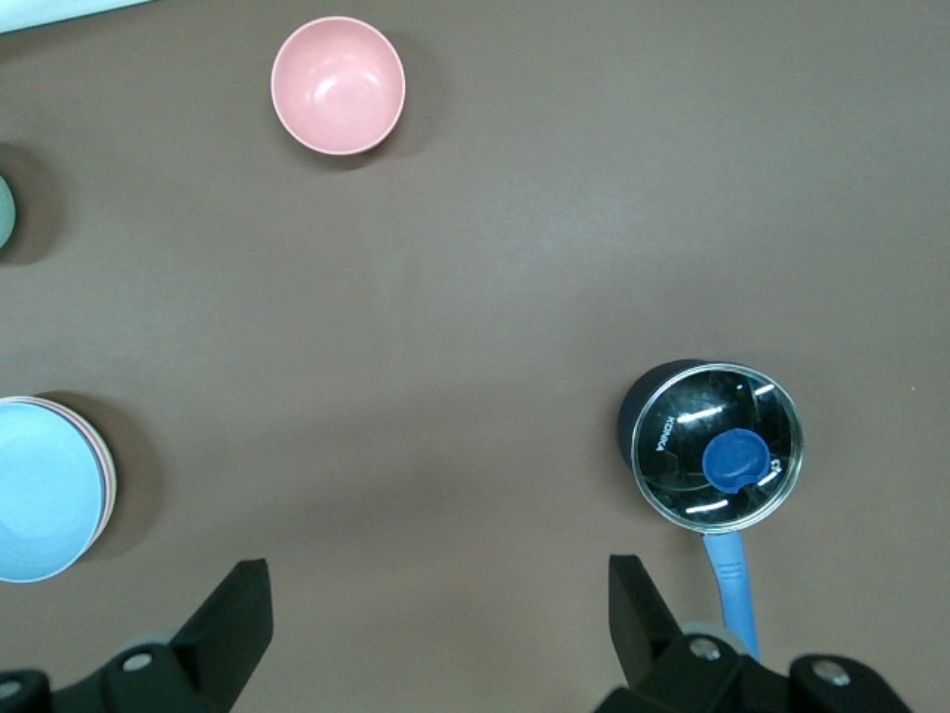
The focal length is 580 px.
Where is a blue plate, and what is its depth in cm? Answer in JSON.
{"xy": [43, 490], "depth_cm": 64.5}
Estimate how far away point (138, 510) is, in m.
0.677
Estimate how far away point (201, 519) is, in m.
0.677
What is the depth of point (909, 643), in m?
0.674
